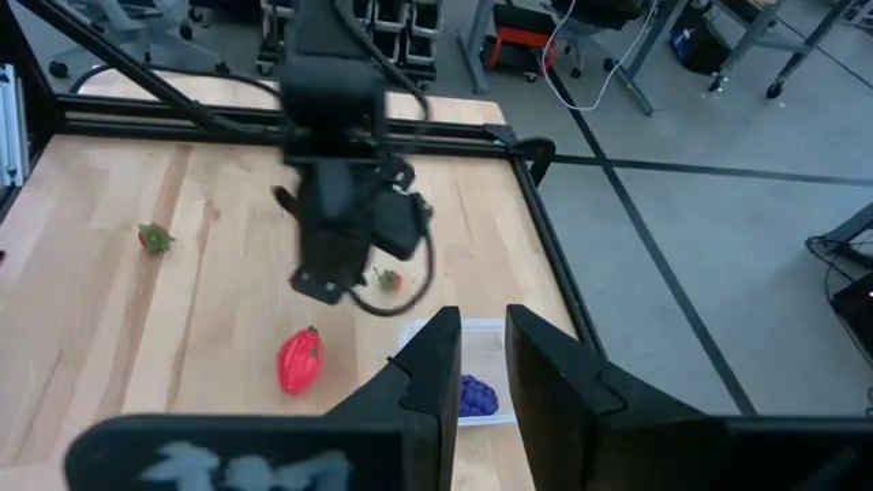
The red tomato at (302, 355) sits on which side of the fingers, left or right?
left
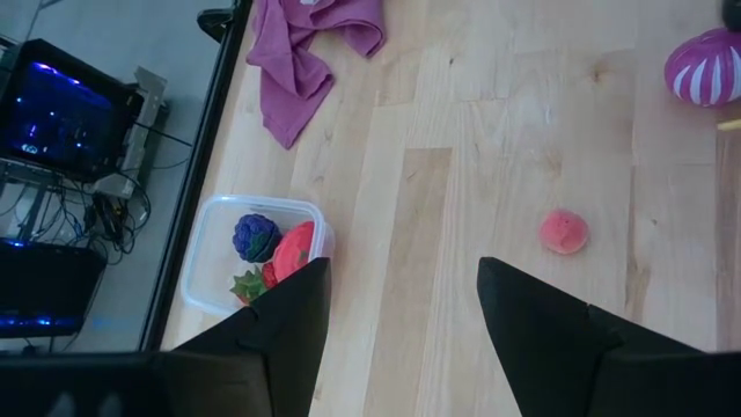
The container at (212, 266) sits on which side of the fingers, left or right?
left
